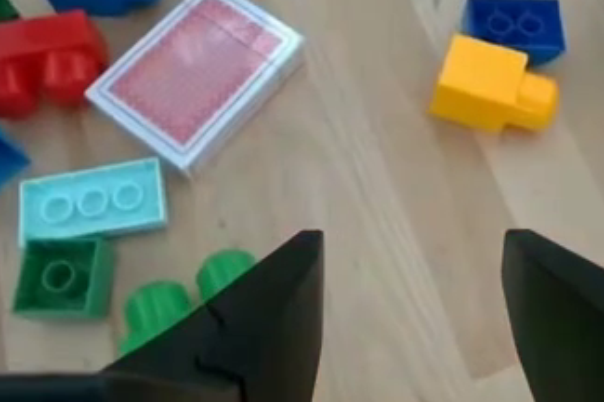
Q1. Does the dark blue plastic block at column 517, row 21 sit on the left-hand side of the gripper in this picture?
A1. no

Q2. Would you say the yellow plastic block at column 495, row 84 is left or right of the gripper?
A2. From what I can see, right.

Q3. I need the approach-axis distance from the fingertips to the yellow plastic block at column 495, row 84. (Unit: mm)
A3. Around 177 mm forward.

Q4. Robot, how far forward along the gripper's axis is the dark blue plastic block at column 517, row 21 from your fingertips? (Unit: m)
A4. Approx. 0.217 m.

